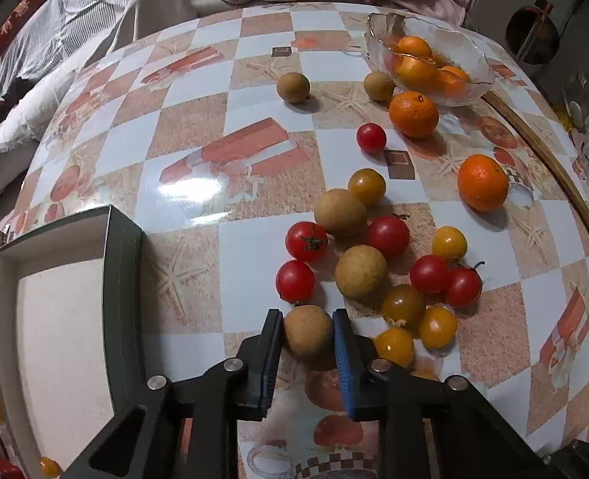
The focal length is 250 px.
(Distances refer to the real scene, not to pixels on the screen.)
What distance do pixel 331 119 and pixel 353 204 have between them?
85 mm

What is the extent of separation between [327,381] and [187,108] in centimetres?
22.5

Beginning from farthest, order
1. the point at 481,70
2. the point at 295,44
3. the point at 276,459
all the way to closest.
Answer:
the point at 295,44
the point at 481,70
the point at 276,459

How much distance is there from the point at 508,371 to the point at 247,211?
19.8 cm

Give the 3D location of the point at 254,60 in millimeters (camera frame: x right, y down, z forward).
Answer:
(-42, -179, 206)

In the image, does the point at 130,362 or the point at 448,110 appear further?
the point at 448,110

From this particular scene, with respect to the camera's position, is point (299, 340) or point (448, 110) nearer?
point (299, 340)

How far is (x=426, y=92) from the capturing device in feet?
0.524

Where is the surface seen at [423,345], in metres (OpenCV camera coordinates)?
(0.069, 0.057, 0.116)

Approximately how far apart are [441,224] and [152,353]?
0.191 meters

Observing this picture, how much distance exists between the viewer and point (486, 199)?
0.123 m

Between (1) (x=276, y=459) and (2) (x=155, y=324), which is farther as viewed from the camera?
(2) (x=155, y=324)

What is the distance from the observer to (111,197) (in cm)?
15.8

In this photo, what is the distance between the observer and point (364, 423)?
0.104 m

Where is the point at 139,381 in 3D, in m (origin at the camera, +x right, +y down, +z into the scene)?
(-0.089, 0.078, 0.107)

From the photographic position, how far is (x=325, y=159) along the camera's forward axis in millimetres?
158

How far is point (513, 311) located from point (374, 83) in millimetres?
192

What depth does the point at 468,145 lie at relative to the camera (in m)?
0.162

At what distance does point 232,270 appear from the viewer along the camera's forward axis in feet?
0.445

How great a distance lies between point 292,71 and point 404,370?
0.774 ft

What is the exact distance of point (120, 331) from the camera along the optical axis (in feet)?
0.340

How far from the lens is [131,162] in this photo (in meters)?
0.168

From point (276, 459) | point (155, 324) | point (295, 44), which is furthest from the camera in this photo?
point (295, 44)
